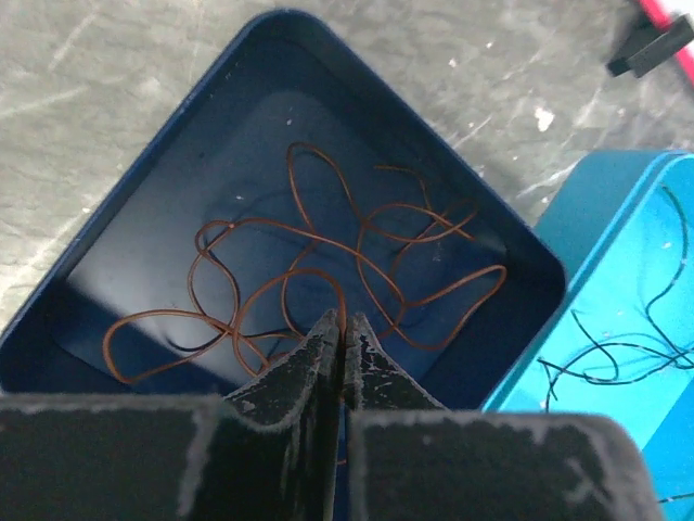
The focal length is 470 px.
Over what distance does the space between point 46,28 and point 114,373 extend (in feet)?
0.51

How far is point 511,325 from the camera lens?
24.1 centimetres

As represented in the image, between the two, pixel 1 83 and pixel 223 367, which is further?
pixel 223 367

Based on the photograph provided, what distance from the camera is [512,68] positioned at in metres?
0.25

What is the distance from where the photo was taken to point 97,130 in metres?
0.21

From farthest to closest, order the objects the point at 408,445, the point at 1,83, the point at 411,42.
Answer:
the point at 411,42 → the point at 1,83 → the point at 408,445

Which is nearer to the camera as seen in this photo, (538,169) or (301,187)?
(301,187)

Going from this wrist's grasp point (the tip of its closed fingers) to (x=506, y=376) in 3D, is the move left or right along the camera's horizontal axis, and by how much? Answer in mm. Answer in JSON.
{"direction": "right", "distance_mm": 79}

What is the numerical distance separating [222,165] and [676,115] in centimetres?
27.2

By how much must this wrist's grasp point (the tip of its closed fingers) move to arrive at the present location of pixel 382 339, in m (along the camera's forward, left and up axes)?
(0.116, -0.020, -0.026)

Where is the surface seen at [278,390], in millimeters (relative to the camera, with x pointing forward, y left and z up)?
(83, 12, -23)

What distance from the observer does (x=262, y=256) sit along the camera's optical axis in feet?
0.79

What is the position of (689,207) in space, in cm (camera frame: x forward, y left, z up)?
(27.4, -20.9, 3.2)

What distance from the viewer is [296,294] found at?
0.25 metres

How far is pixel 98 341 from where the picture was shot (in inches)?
9.10

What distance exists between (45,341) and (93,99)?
111mm

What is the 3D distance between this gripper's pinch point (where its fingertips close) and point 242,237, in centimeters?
10.6

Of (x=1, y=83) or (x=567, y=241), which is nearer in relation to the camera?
(x=1, y=83)

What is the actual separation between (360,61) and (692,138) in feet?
0.79

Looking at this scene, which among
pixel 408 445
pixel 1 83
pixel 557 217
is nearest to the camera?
pixel 408 445

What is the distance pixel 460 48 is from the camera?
0.24m

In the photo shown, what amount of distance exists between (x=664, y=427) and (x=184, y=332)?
1.099 ft

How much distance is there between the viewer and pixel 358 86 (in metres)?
0.21

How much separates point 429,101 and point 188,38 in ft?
0.39

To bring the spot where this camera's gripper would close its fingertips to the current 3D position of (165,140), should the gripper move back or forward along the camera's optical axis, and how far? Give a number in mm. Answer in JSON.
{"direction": "forward", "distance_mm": 38}

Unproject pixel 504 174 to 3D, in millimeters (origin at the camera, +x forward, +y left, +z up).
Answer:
(262, -90, 49)

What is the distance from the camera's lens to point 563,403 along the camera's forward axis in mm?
304
